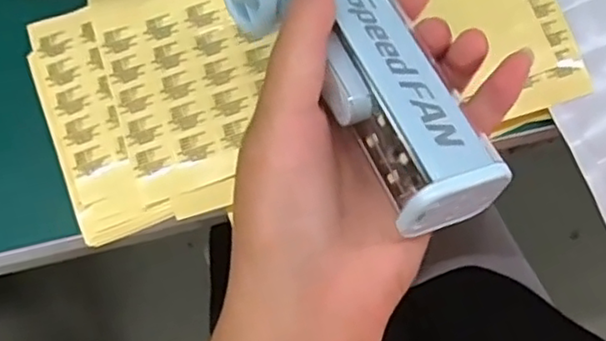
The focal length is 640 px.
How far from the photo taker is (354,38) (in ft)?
0.738

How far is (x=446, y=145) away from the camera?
0.206 m

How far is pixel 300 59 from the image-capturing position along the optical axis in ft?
0.699

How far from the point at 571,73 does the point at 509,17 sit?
0.142 ft

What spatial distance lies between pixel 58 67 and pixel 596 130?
0.273 metres

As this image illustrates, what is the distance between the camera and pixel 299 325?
19.8cm

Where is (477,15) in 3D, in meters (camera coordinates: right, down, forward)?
(0.092, -0.082, 0.332)

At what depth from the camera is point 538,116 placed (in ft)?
1.050

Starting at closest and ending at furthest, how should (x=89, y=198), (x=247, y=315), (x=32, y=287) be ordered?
1. (x=247, y=315)
2. (x=89, y=198)
3. (x=32, y=287)

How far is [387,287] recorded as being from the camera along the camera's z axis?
8.19 inches

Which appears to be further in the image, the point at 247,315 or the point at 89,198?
the point at 89,198

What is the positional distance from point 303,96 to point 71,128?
16.4cm

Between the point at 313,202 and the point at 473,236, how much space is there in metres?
0.337

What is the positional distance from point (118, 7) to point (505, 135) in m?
0.216

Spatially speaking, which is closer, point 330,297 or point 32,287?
point 330,297

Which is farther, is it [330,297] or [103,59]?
[103,59]

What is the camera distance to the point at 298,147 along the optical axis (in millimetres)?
207

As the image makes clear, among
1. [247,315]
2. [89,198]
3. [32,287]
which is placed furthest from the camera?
[32,287]

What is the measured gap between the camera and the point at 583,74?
1.041 ft

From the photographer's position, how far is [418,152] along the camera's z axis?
0.661ft

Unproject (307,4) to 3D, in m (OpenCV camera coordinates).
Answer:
(0.002, -0.055, 0.215)

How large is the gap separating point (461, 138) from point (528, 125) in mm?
133

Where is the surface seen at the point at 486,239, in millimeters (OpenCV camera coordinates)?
(151, 57, 518)
